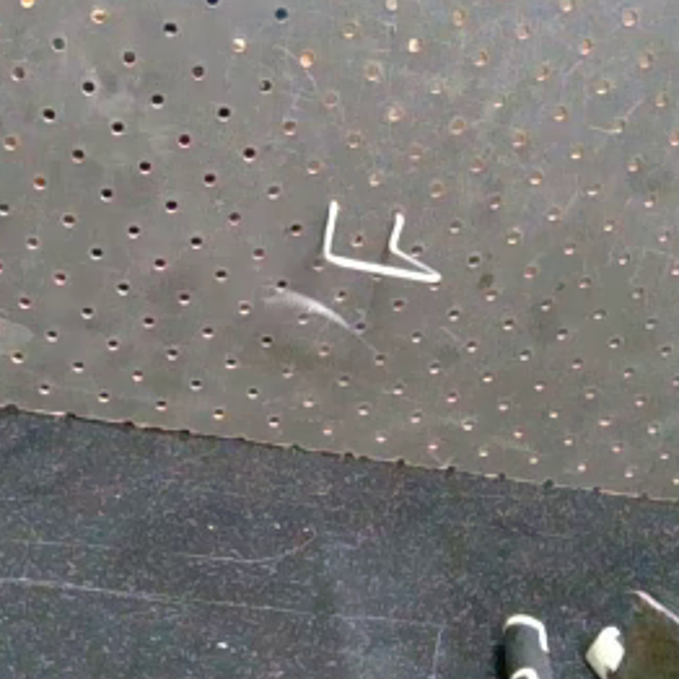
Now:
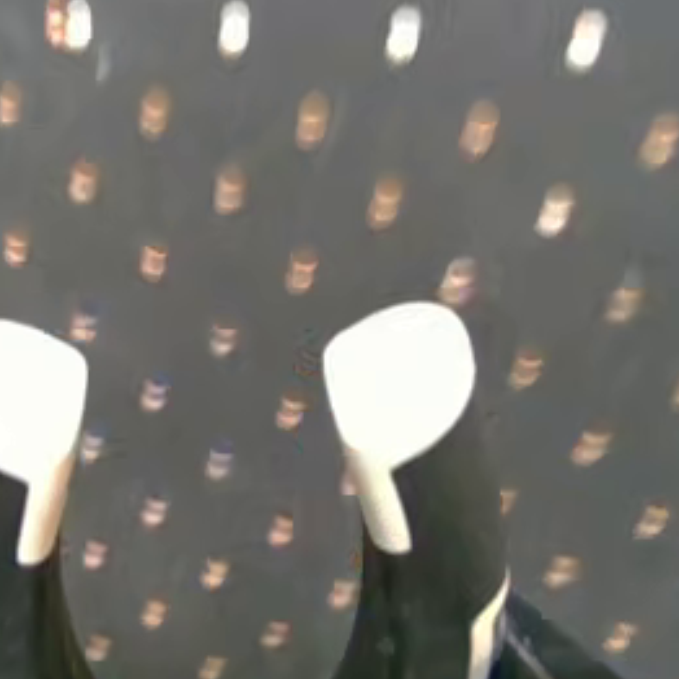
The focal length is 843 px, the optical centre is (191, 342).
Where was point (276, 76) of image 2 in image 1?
out of view
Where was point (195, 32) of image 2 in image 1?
out of view
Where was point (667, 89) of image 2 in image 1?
out of view
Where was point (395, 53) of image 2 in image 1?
out of view
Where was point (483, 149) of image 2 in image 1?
out of view
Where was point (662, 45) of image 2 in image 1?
out of view
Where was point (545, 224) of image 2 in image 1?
out of view
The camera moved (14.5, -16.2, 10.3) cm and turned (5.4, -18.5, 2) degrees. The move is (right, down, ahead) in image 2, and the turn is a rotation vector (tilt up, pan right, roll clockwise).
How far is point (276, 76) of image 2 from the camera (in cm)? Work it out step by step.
Match in image 1: out of view, so can't triangulate
Depth by eye: about 13.9 cm
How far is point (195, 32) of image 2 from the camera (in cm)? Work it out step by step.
Match in image 1: out of view, so can't triangulate
Depth by eye: about 13.9 cm
